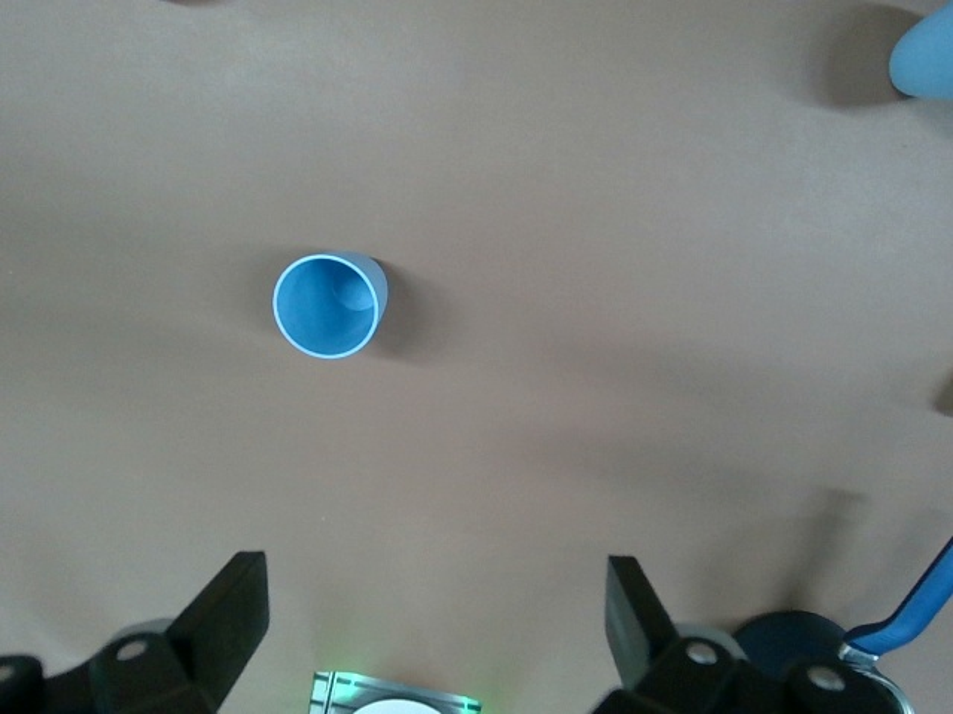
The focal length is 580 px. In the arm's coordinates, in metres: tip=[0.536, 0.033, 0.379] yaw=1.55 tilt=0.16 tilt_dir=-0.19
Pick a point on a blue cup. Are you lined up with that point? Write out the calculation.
Blue cup: at (329, 301)
Spot straight below the gripper: (474, 313)
Offset right in the image ≈ -0.126 m
Offset up in the image ≈ 0.017 m
Image right, in the arm's axes = (cos(yaw), sin(yaw)) = (cos(1.55), sin(1.55)) = (0.021, 1.000)
Image up, in the arm's axes = (-sin(yaw), cos(yaw)) = (-1.000, 0.021)
Move = offset right × image right + offset up × image up = -0.126 × (0.021, 1.000) + 0.017 × (-1.000, 0.021) = (-0.020, -0.126) m
Target = tip + move = (0.536, 0.033) + (-0.020, -0.126) = (0.516, -0.093) m
Distance to move = √((-0.020)² + (-0.126)²) = 0.128 m
Lined up (within 0.02 m)? 0.128 ≥ 0.02, so no
